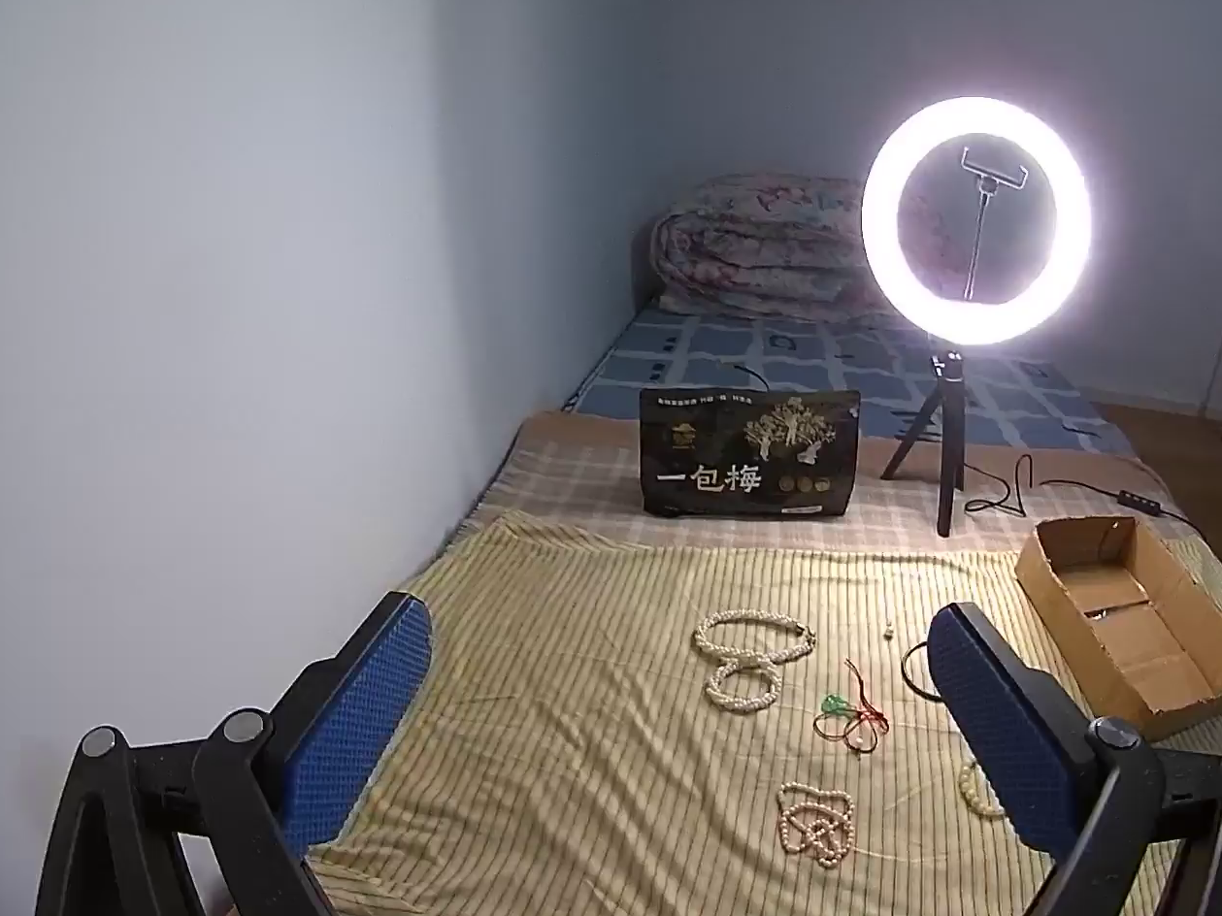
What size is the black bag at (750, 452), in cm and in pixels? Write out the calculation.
Real size ≈ 24.0 cm
Edges: (639, 451), (857, 454)
Size in pixels = √((857 − 639)² + (454 − 451)²) = 218 px
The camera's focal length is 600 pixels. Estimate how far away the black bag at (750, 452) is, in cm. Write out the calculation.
Depth = focal length × real size / size in pixels = 600 × 24.0 / 218 = 66.1 cm
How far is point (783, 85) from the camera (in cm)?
157.0
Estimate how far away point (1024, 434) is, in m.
0.888
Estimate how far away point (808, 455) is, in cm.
64.2
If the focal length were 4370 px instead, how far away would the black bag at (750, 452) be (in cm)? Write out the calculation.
Depth = focal length × real size / size in pixels = 4370 × 24.0 / 218 = 481.1 cm
